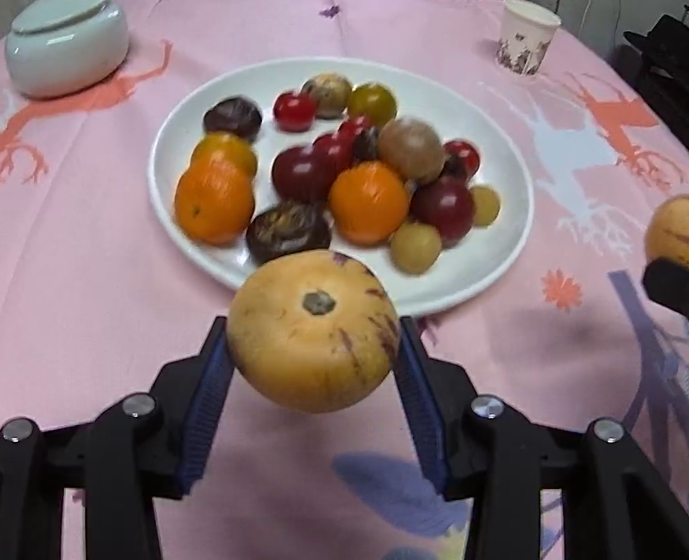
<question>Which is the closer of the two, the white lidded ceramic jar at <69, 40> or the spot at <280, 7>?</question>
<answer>the white lidded ceramic jar at <69, 40></answer>
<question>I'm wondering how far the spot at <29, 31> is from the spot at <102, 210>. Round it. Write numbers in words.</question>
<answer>twenty-two centimetres</answer>
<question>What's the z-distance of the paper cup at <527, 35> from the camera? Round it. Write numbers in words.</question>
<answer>thirty-seven centimetres</answer>
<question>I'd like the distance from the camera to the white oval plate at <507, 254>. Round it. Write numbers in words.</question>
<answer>twenty-three centimetres</answer>
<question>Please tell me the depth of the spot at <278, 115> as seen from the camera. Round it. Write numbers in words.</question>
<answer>twenty-nine centimetres</answer>
